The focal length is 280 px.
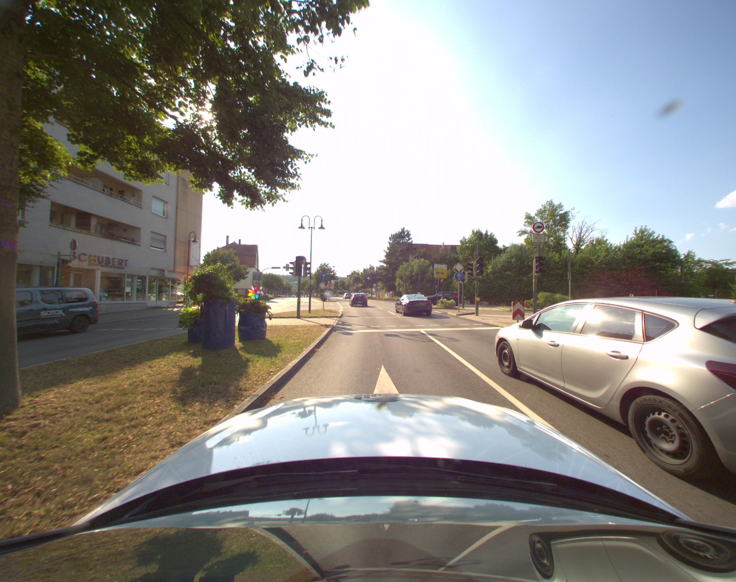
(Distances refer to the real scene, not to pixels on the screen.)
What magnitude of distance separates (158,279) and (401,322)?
21186 mm

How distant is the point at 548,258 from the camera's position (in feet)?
96.0

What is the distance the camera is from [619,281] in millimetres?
26445

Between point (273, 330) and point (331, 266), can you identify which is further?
point (331, 266)

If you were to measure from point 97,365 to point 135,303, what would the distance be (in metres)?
18.6

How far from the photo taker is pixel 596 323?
323cm

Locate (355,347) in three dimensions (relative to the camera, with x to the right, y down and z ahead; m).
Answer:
(-0.47, 1.59, 7.56)

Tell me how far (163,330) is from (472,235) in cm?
5183

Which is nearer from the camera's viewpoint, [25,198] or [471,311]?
[25,198]

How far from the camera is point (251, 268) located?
189ft

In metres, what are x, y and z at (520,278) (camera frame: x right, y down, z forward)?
(16.87, -1.27, 31.50)

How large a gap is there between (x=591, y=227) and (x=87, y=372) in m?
67.6

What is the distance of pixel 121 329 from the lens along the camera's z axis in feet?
38.5

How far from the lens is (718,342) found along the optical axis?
2088mm

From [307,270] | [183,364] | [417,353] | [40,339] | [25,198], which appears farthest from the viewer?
[307,270]

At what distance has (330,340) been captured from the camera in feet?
28.5

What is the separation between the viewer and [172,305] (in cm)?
2433

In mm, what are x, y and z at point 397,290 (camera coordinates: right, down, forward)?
(4293, 262, 48642)

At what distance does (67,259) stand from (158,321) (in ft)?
19.5

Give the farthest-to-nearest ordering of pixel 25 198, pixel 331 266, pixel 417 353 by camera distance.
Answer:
pixel 331 266
pixel 417 353
pixel 25 198

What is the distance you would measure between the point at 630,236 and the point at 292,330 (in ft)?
108

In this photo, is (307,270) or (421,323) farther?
(307,270)

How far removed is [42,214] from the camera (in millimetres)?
14110
